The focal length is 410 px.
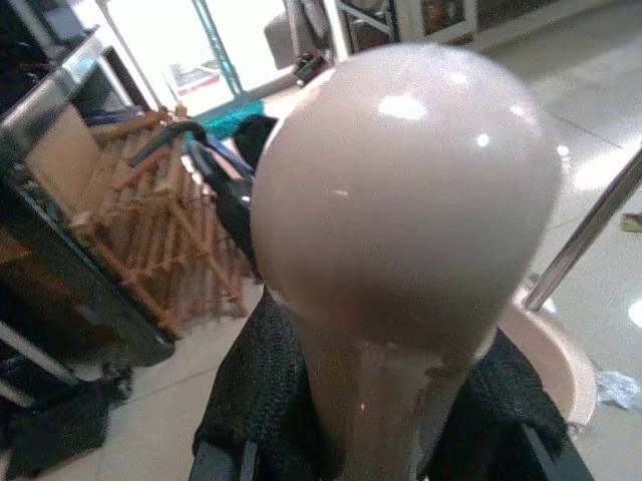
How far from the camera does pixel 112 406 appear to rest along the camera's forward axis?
1.056 m

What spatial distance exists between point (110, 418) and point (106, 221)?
0.519 metres

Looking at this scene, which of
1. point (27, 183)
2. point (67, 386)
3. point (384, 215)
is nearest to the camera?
point (384, 215)

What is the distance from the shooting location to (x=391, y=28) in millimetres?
1162

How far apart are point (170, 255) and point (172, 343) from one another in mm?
275

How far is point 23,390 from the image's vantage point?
1023 millimetres

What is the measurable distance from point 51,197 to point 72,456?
1.967 ft

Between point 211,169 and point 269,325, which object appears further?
point 211,169

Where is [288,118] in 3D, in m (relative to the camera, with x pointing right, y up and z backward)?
(-0.006, 0.018, -0.062)

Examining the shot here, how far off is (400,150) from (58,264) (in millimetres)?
1023

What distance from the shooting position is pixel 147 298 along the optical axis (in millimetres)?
1042

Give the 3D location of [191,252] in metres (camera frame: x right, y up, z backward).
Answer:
(-0.331, -0.029, -1.018)

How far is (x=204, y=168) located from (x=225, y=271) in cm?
33.6

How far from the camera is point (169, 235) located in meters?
1.095

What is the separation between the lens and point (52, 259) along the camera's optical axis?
879mm

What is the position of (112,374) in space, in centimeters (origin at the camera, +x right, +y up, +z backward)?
(-53.4, -33.8, -103.0)

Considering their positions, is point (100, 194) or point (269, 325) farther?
point (100, 194)

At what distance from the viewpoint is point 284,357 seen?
60mm

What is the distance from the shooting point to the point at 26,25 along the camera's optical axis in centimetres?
108.7

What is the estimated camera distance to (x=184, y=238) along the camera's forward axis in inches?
42.14

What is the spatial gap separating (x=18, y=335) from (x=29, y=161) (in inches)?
15.28

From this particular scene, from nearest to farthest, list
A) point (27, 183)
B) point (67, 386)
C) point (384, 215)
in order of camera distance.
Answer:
point (384, 215)
point (27, 183)
point (67, 386)

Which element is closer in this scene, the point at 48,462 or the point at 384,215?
the point at 384,215
